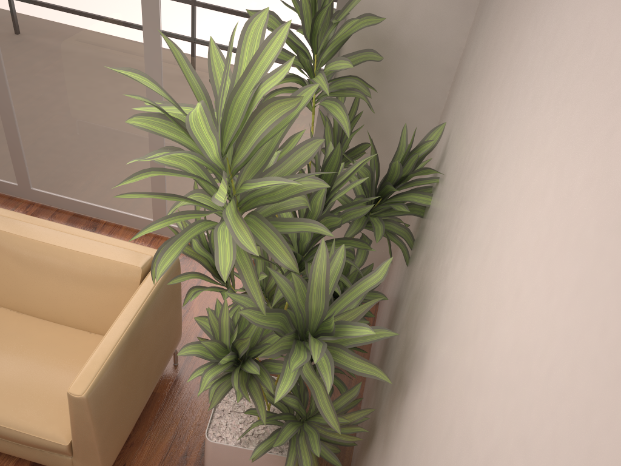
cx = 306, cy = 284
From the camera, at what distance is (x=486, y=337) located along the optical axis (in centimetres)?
100

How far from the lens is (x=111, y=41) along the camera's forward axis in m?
2.99

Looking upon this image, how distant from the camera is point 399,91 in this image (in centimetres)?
283

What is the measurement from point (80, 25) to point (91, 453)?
2.30 meters

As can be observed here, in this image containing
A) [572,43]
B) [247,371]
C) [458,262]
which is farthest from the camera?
[247,371]

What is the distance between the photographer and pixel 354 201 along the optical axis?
2.24 m

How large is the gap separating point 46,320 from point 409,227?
195 centimetres

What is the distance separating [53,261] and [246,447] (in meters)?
1.21

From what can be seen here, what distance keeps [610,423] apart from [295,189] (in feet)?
3.87

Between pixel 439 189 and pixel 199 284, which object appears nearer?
pixel 439 189

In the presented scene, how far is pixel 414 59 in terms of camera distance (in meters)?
2.71

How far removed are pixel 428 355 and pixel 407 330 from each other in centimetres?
51

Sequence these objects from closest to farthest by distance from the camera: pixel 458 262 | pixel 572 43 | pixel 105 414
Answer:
pixel 572 43 < pixel 458 262 < pixel 105 414

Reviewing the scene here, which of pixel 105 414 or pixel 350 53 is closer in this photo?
pixel 105 414

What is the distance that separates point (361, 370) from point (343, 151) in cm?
138

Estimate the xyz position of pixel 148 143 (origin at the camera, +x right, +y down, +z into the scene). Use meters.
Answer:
(-0.99, -0.89, 3.37)

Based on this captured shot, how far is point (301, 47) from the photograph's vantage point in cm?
226

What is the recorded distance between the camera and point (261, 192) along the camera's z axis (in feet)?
5.03

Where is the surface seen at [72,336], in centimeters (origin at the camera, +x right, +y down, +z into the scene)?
(-113, 25, 258)

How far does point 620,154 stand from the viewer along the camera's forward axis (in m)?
0.65

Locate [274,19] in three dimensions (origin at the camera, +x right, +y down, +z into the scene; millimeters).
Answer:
(-135, -1118, 2252)

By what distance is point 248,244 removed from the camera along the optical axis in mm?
1350

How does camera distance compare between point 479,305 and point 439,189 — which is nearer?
point 479,305
